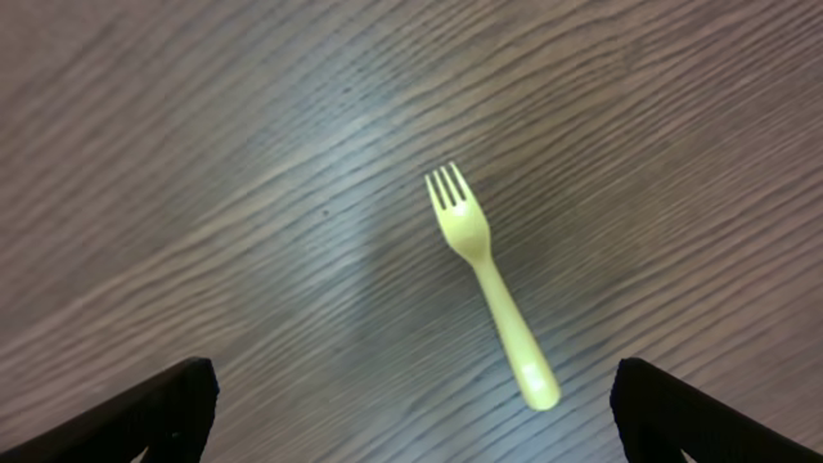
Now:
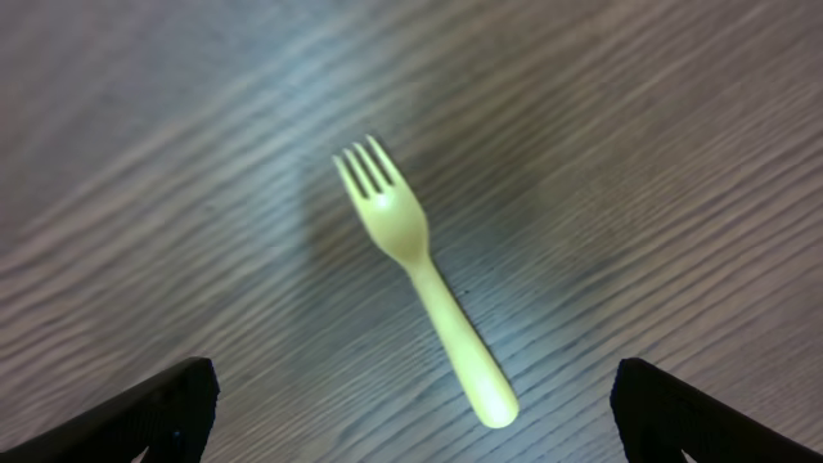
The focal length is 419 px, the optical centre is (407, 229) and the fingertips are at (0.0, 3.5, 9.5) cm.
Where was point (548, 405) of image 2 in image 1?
[584, 396]
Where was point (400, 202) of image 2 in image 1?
[470, 213]
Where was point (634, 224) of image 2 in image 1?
[656, 241]
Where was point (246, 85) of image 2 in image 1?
[362, 123]
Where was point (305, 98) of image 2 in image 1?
[403, 134]
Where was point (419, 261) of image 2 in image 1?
[483, 261]
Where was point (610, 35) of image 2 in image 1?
[632, 94]
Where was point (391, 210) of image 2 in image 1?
[463, 219]
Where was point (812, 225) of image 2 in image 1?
[812, 249]
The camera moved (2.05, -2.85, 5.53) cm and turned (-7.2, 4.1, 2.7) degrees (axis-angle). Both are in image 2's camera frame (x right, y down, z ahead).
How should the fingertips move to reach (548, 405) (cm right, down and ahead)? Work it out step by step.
In image 1: (584, 396)
Lens distortion: small
Corrected for the turn = (584, 396) rotated by (7.2, -4.1, -2.7) degrees = (550, 327)
Shift in y = 327 - 405 = -78 px
Pixels from centre = 327 - 229 = 98 px
Depth = (focal length × move down - pixels from centre × move ahead) / shift = (419 × (-2.85) - 98 × 5.53) / (-78) = (-1194.15 - 541.94) / (-78) = -1736.09 / (-78) = 22.3 cm
Right of the camera = (x - centre x) × depth / focal length = (548 - 407) × 22.3 / 419 = 7.5 cm
Down from the camera = (y - centre y) × depth / focal length = (405 - 229) × 22.3 / 419 = 9.4 cm
Offset = (right, down, depth) - fingertips = (7.5, 9.4, 22.3) - (0.0, 3.5, 9.5) = (7.5, 5.9, 12.8) cm
Between the fingers? no
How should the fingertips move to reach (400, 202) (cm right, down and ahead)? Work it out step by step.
In image 1: (470, 213)
Lens distortion: small
Corrected for the turn = (470, 213) rotated by (7.2, -4.1, -2.7) degrees = (438, 158)
Shift in y = 158 - 202 = -44 px
Pixels from centre = 158 - 229 = -71 px
Depth = (focal length × move down - pixels from centre × move ahead) / shift = (419 × (-2.85) - (-71) × 5.53) / (-44) = (-1194.15 - (-392.63)) / (-44) = -801.52 / (-44) = 18.2 cm
Right of the camera = (x - centre x) × depth / focal length = (400 - 407) × 18.2 / 419 = -0.3 cm
Down from the camera = (y - centre y) × depth / focal length = (202 - 229) × 18.2 / 419 = -1.2 cm
Offset = (right, down, depth) - fingertips = (-0.3, -1.2, 18.2) - (0.0, 3.5, 9.5) = (-0.3, -4.7, 8.7) cm
Between the fingers? no
